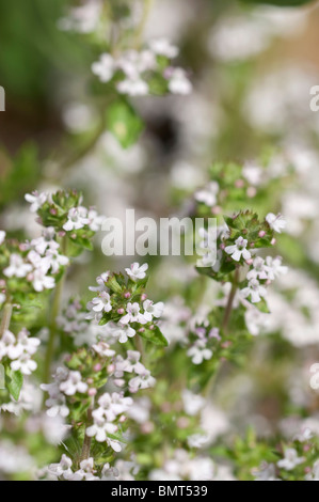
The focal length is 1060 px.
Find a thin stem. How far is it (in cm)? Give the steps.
Location: (53, 323)
Opposite edges: (45, 382), (65, 238)
Apparent span = sqrt((65 - 45)^2 + (382 - 238)^2) = 145 px
True span ≈ 4.1 cm
Depth = focal length * true span / apparent span = 1060 * 4.1 / 145 = 30.0 cm
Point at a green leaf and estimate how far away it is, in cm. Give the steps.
Location: (124, 123)
Opposite edges: (114, 103), (133, 143)
Apparent span = sqrt((133 - 114)^2 + (143 - 103)^2) = 44 px
True span ≈ 1.4 cm
Depth = focal length * true span / apparent span = 1060 * 1.4 / 44 = 33.7 cm
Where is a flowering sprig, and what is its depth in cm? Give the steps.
Location: (104, 366)
Opposite edges: (74, 480), (133, 264)
Apparent span = sqrt((133 - 74)^2 + (480 - 264)^2) = 224 px
True span ≈ 5.4 cm
Depth = focal length * true span / apparent span = 1060 * 5.4 / 224 = 25.6 cm
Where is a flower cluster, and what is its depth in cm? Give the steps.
Location: (144, 71)
Opposite edges: (92, 67), (186, 73)
Apparent span = sqrt((186 - 92)^2 + (73 - 67)^2) = 94 px
True span ≈ 2.9 cm
Depth = focal length * true span / apparent span = 1060 * 2.9 / 94 = 32.7 cm
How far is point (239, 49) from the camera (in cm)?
46.0
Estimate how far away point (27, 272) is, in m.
0.253
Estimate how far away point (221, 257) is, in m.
0.265
